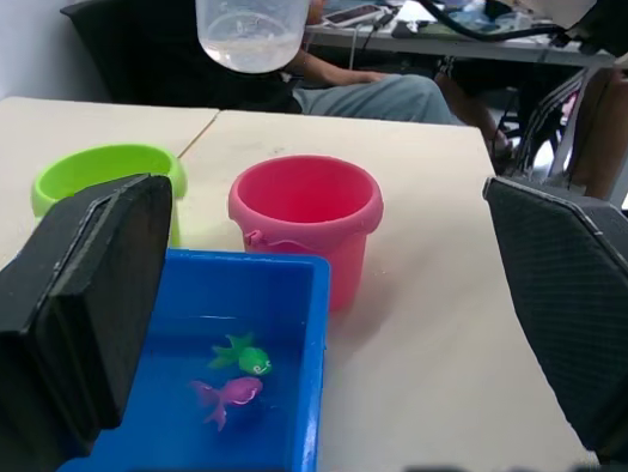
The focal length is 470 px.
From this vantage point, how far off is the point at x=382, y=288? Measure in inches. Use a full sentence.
The distance from the camera to the point at x=382, y=288 is 14.8 in.
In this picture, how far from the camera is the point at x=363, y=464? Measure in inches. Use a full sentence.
The z-distance from the camera to the point at x=363, y=464 is 9.9 in.
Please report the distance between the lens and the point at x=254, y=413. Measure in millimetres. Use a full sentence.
The z-distance from the camera to the point at x=254, y=413 is 262 mm.
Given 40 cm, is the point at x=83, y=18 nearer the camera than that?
No.
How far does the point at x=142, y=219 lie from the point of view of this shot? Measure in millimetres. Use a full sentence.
The estimated depth of the point at x=142, y=219 from the camera is 78 mm.
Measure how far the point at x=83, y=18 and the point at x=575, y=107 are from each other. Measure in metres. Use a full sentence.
Taking depth into account, the point at x=83, y=18 and the point at x=575, y=107 are 1.174 m apart.
